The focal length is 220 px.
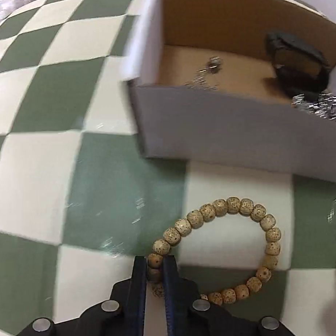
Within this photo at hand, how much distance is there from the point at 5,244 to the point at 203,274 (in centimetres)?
13.8

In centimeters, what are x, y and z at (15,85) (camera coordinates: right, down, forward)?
(-14.5, -8.9, 17.2)

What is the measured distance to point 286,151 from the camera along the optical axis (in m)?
0.115

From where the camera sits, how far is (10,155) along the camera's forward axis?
144 mm

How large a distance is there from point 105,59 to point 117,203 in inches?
5.09

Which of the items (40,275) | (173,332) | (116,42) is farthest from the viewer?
(116,42)

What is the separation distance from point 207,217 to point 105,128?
9.0 cm

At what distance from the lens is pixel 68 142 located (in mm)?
147

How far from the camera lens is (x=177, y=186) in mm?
137

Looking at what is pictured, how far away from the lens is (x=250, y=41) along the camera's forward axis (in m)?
0.165

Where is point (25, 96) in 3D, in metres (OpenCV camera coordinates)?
(-0.126, -0.071, 0.165)

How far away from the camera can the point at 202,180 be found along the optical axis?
13.9cm

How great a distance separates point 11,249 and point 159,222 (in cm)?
10.7

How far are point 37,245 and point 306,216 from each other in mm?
185

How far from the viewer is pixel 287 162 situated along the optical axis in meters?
0.127

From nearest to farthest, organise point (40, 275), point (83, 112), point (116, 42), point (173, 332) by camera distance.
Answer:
point (173, 332) → point (40, 275) → point (83, 112) → point (116, 42)

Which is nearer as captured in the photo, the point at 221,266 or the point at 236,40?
the point at 221,266

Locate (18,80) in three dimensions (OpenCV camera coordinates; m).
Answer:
(-0.145, -0.095, 0.174)

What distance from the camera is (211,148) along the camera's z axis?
12.4cm

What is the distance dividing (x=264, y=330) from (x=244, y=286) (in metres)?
0.064

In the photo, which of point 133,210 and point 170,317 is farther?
point 133,210

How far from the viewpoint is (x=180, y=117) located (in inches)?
3.90
